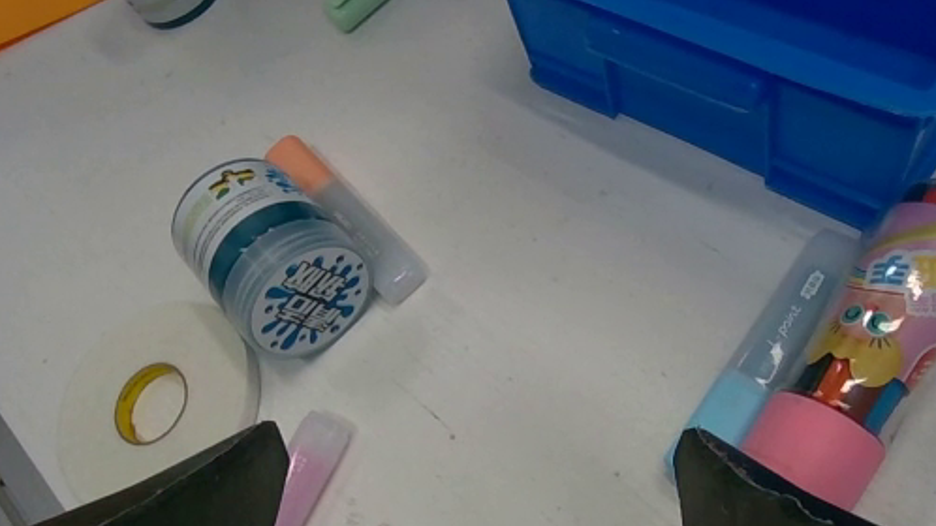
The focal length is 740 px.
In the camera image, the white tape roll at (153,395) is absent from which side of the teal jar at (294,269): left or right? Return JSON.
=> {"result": "right"}
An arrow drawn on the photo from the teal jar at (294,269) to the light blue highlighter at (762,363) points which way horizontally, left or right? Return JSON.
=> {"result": "right"}
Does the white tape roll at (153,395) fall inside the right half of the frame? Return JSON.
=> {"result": "no"}
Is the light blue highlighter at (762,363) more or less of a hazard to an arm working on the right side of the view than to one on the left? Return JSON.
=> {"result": "more"}
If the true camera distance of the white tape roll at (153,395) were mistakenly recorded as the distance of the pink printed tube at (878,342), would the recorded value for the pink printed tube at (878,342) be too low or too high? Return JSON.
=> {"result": "too high"}
